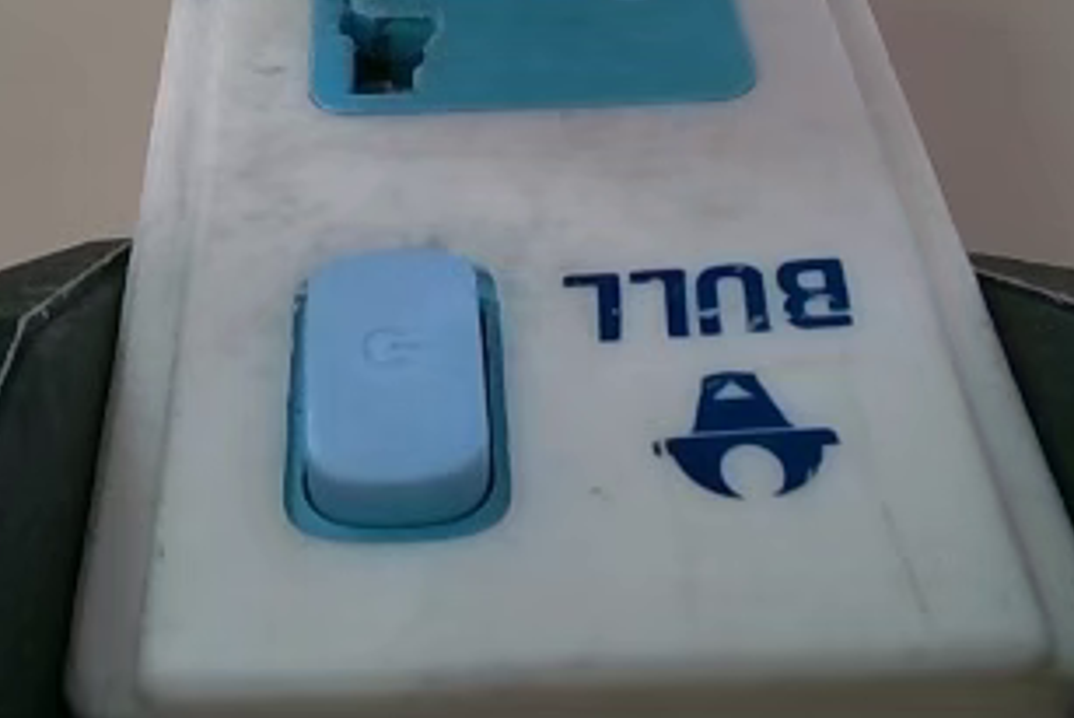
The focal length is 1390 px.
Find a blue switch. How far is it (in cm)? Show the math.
Location: (390, 355)
Edge pixels: (295, 392), (491, 392)
Size in the image = 491 - 295 = 196 px
Real size ≈ 1.1 cm
Depth = focal length × real size / size in the image = 1390 × 1.1 / 196 = 7.8 cm
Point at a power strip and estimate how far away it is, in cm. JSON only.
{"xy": [575, 516], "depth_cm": 7.5}
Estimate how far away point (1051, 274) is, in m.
0.086
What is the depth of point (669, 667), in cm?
7.0
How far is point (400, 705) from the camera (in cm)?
6.9
